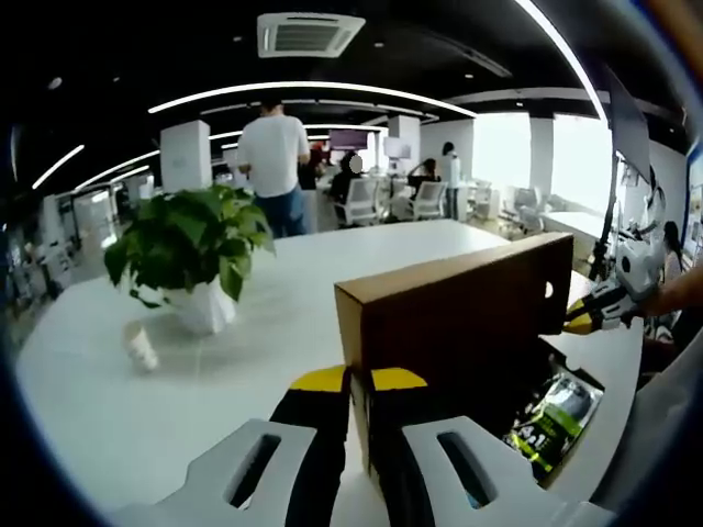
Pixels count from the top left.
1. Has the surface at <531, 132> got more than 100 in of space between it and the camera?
Yes
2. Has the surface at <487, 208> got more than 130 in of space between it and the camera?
Yes
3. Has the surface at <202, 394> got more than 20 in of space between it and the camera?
No
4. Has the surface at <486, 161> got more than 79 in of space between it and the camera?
Yes
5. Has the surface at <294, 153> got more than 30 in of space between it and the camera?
Yes
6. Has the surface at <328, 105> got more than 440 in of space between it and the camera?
No
